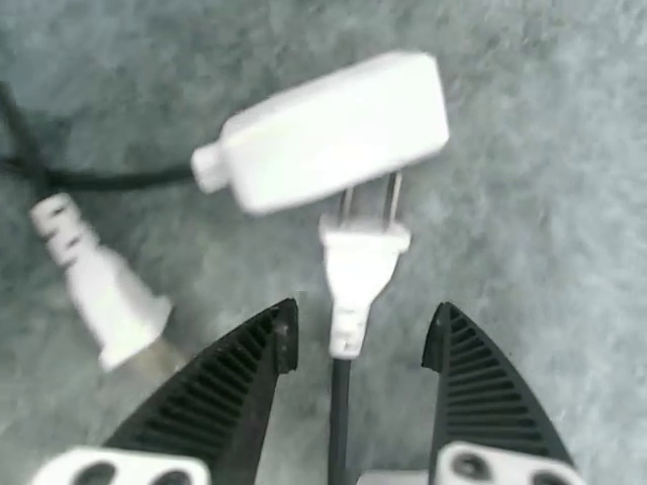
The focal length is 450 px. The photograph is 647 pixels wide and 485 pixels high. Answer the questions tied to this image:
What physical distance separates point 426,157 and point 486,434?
77mm

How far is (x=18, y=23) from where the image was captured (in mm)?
106

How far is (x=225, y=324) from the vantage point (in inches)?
5.00

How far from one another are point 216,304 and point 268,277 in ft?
0.052

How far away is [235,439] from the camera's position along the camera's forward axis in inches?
3.32

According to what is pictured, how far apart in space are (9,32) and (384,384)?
134mm

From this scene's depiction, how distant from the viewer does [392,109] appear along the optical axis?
0.099 meters

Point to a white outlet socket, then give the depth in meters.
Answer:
(334, 131), 0.098 meters

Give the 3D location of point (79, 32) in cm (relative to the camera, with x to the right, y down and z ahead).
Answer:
(-6.0, -5.0, 10.9)

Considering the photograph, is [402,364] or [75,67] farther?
[402,364]

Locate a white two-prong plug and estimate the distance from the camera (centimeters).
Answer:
(361, 264), 12.3 centimeters

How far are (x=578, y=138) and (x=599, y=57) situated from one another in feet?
0.079

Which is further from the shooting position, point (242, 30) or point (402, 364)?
point (402, 364)

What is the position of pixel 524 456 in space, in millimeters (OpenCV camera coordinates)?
(30, 33, 72)

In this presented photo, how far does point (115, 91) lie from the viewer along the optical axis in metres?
0.112

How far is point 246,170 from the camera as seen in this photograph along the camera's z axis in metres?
0.098

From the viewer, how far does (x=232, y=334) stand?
0.107 metres

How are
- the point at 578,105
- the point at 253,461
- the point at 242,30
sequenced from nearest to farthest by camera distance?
1. the point at 253,461
2. the point at 242,30
3. the point at 578,105

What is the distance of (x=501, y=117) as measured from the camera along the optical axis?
0.432 ft
